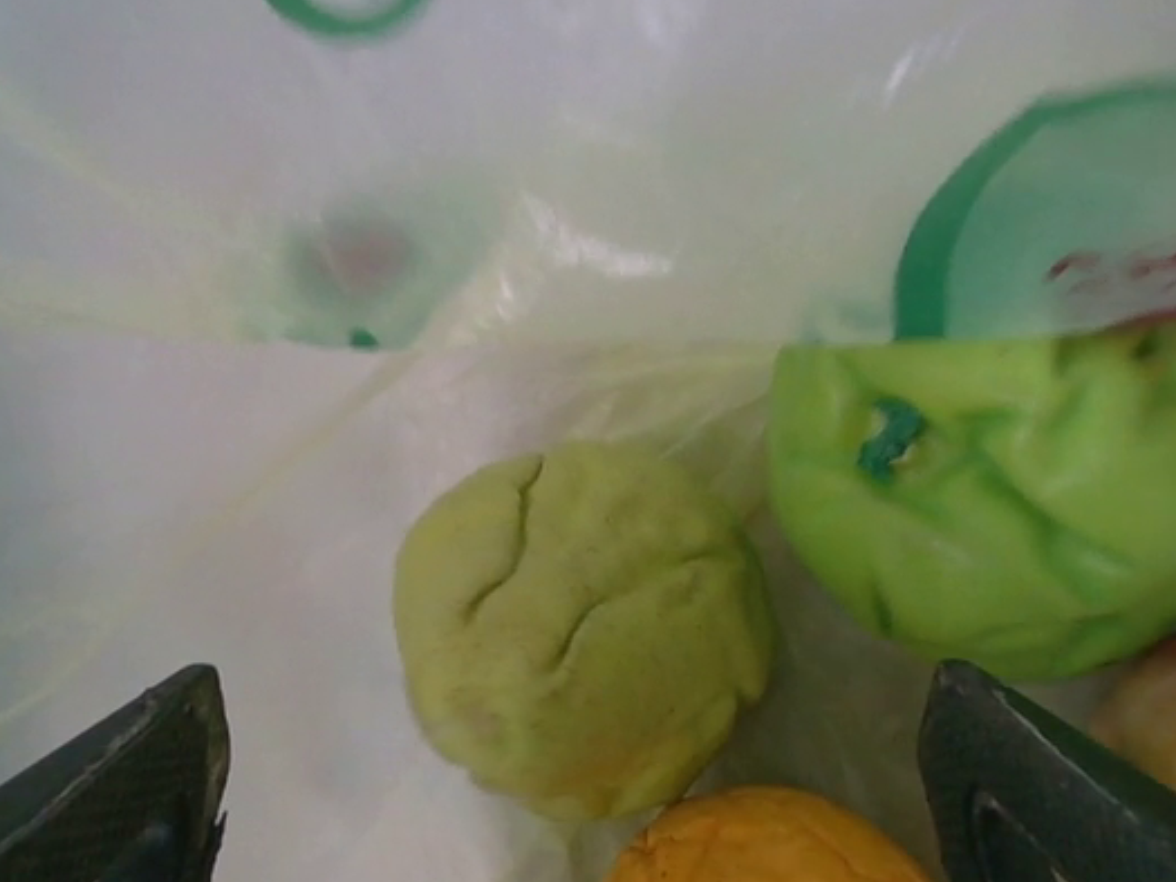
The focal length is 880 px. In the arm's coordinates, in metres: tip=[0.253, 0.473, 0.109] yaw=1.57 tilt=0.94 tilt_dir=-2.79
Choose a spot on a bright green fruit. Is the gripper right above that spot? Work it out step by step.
Bright green fruit: pixel (1009, 491)
Going straight down, the gripper lands at: (726, 729)
Error right in the picture ≈ 0.047 m
Error up in the picture ≈ 0.028 m
Picture right, in the arm's axes = (cos(yaw), sin(yaw)) = (cos(1.57), sin(1.57)) = (0.001, 1.000)
Picture up, in the arm's axes = (-sin(yaw), cos(yaw)) = (-1.000, 0.001)
Move = error right × picture right + error up × picture up = 0.047 × (0.001, 1.000) + 0.028 × (-1.000, 0.001) = (-0.028, 0.047) m
Target = tip + move = (0.253, 0.473) + (-0.028, 0.047) = (0.225, 0.520) m
Length of the move = √((-0.028)² + 0.047²) = 0.055 m
Lined up (within 0.02 m)? 0.055 ≥ 0.02, so no
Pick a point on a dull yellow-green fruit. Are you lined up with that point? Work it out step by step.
Dull yellow-green fruit: pixel (583, 627)
Going straight down, the gripper lands at: (726, 729)
Error right in the picture ≈ -0.016 m
Error up in the picture ≈ 0.015 m
Picture right, in the arm's axes = (cos(yaw), sin(yaw)) = (cos(1.57), sin(1.57)) = (0.001, 1.000)
Picture up, in the arm's axes = (-sin(yaw), cos(yaw)) = (-1.000, 0.001)
Move = error right × picture right + error up × picture up = -0.016 × (0.001, 1.000) + 0.015 × (-1.000, 0.001) = (-0.015, -0.016) m
Target = tip + move = (0.253, 0.473) + (-0.015, -0.016) = (0.238, 0.457) m
Length of the move = √((-0.015)² + (-0.016)²) = 0.022 m
Lined up (within 0.02 m)? 0.022 ≥ 0.02, so no
